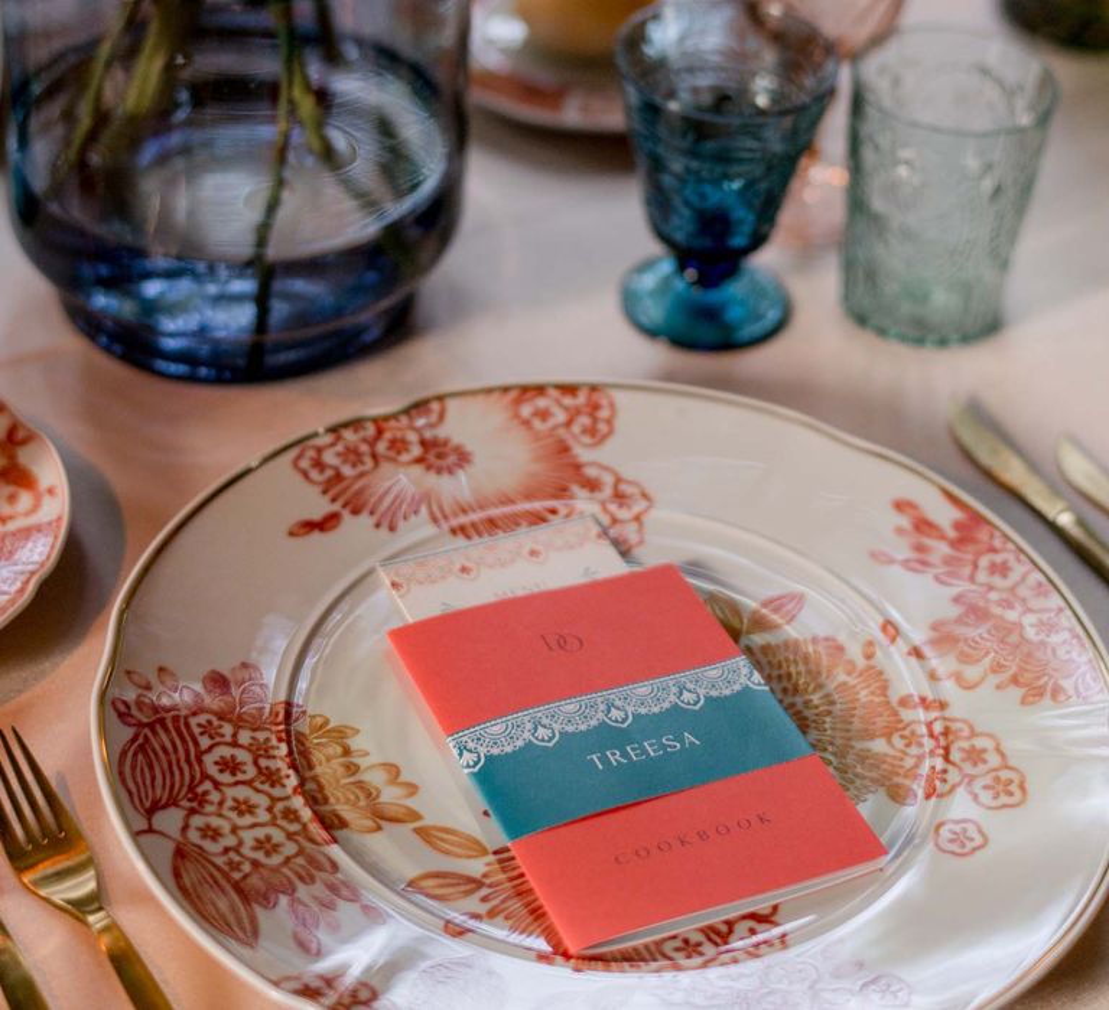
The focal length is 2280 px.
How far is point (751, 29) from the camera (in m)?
0.861
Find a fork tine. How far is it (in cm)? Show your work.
Position in the image: (46, 789)
Edges: (12, 727), (74, 836)
Span in the image = √((74 - 12)² + (836 - 727)²) = 125 px
True span ≈ 3.7 cm
Depth = focal length · true span / span in the image = 2280 · 3.7 / 125 = 67.5 cm
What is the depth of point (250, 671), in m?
0.697
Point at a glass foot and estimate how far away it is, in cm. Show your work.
Position in the image: (705, 306)
Edges: (624, 297), (789, 313)
Span in the image = √((789 - 624)² + (313 - 297)²) = 166 px
True span ≈ 6.4 cm
Depth = focal length · true span / span in the image = 2280 · 6.4 / 166 = 87.9 cm
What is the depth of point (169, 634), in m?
0.698
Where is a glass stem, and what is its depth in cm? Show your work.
Position in the image: (708, 269)
Edges: (677, 267), (738, 269)
Span in the image = √((738 - 677)² + (269 - 267)²) = 61 px
True span ≈ 2.3 cm
Depth = focal length · true span / span in the image = 2280 · 2.3 / 61 = 86.0 cm
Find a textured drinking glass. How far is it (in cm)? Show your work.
Position in the image: (939, 179)
Edges: (913, 341), (965, 32)
Span in the image = √((965 - 913)² + (341 - 32)²) = 313 px
True span ≈ 11.9 cm
Depth = focal length · true span / span in the image = 2280 · 11.9 / 313 = 86.7 cm
